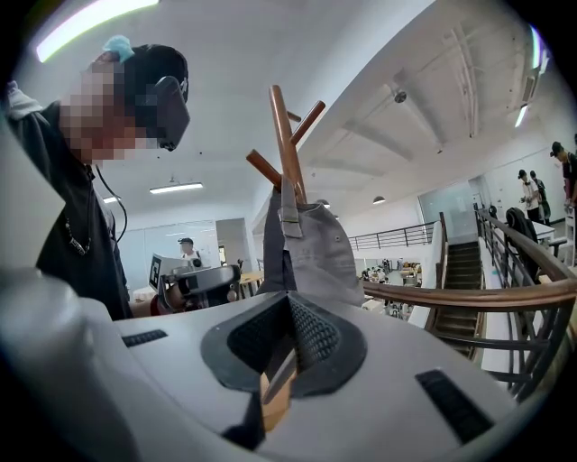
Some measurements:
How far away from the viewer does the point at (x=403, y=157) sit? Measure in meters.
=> 3.81 meters
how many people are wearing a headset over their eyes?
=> just one person is wearing one.
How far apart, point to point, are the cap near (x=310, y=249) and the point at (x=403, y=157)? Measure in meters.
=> 6.12 meters
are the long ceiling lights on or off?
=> switched on
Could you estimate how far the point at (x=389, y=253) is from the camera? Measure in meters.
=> 5.67 meters
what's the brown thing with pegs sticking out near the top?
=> a wooden coat stand
